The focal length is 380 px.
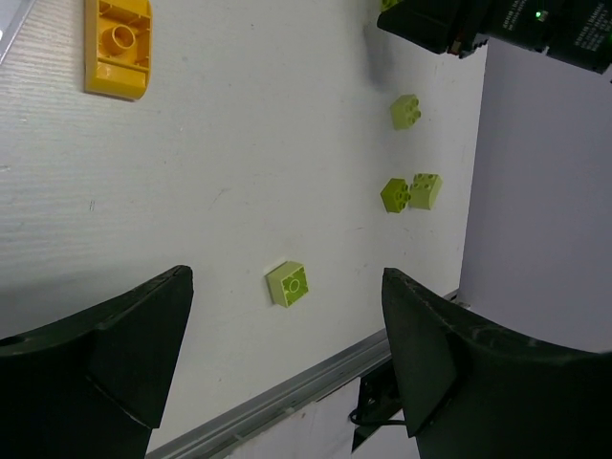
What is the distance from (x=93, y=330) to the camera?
8.3 centimetres

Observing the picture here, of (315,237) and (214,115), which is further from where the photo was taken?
(315,237)

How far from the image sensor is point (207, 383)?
329 mm

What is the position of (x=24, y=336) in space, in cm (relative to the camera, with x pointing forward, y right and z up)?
(8.0, -5.9, -2.2)

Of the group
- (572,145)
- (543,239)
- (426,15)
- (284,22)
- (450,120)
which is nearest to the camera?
(284,22)

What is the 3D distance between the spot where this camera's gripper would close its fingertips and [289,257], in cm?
22.8

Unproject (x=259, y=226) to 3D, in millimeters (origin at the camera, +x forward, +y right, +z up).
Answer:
(343, -36, 6)

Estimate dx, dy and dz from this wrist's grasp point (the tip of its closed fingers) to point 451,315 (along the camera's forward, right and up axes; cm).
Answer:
(-5.6, 4.4, -0.4)

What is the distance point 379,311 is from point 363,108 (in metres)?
0.274

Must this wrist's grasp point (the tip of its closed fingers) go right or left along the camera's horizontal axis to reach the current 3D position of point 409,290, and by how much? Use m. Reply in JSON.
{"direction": "right", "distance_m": 0.039}

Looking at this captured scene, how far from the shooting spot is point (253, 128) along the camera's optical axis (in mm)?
320

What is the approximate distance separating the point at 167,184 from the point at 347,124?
0.217 meters

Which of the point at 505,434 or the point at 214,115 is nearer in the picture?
the point at 505,434

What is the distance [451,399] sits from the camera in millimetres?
79

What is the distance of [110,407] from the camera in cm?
8.7

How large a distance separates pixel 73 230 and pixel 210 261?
107 mm

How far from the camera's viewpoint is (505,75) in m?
0.686

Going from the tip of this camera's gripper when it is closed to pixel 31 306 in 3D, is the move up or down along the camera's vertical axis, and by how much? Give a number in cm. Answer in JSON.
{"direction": "down", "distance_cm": 2.7}

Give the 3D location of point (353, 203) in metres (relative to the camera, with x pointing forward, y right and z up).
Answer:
(0.439, 0.064, 0.035)

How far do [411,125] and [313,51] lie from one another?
208mm

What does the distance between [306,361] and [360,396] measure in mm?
146

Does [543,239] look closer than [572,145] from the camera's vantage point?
No

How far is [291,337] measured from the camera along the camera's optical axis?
1.312 ft

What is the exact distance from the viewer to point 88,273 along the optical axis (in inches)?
9.62

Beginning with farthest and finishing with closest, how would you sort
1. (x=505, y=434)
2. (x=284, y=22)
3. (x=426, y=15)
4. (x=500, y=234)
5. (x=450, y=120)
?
(x=500, y=234) > (x=450, y=120) > (x=426, y=15) > (x=284, y=22) > (x=505, y=434)

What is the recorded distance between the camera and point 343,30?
0.380 meters

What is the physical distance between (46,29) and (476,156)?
0.723 metres
